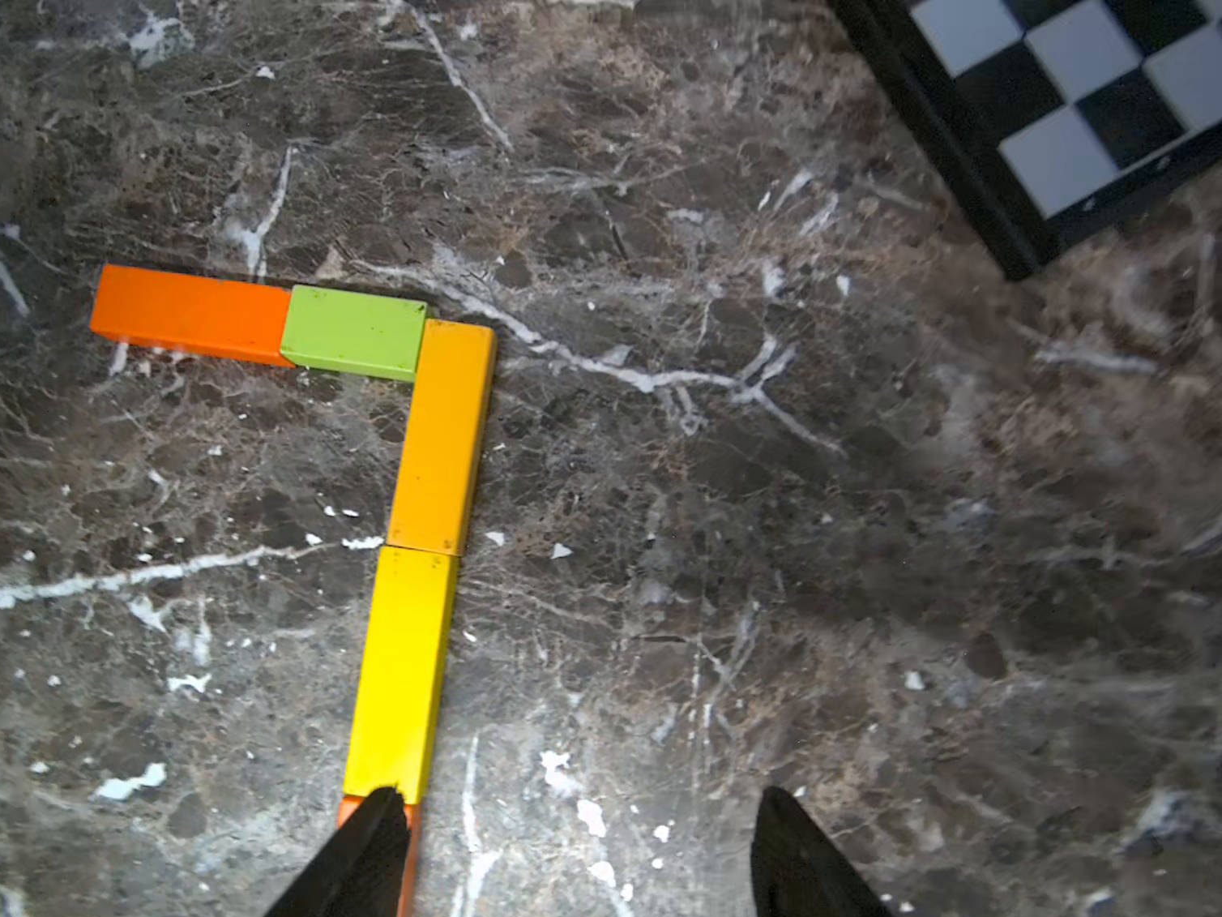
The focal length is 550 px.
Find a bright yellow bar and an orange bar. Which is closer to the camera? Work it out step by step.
Bright yellow bar: pixel (394, 711), depth ≈ 21.3 cm
Orange bar: pixel (155, 309), depth ≈ 23.9 cm
Comparison: 21.3 < 23.9
Answer: bright yellow bar
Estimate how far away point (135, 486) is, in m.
0.245
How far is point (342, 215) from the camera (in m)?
0.255
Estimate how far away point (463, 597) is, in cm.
23.1
